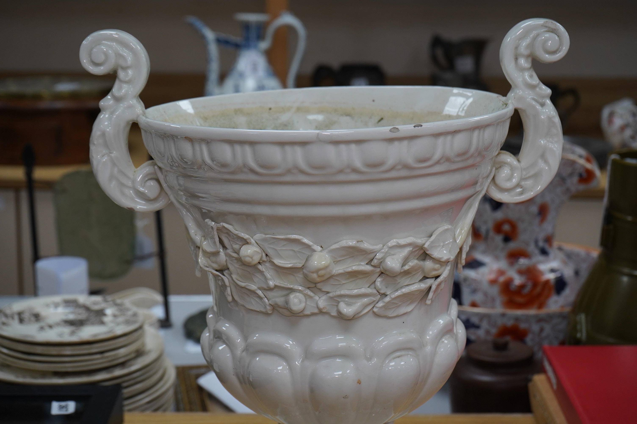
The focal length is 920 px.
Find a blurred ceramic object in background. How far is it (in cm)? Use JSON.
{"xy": [527, 245], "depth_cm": 112.0}
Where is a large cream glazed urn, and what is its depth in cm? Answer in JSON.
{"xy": [328, 218], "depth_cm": 70.1}
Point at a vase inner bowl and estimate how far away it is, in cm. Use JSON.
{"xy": [330, 109], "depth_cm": 85.7}
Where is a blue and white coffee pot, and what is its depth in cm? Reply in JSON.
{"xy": [249, 55], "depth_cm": 169.4}
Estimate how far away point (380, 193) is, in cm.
69.4
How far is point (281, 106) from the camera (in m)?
0.85
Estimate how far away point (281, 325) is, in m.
0.74
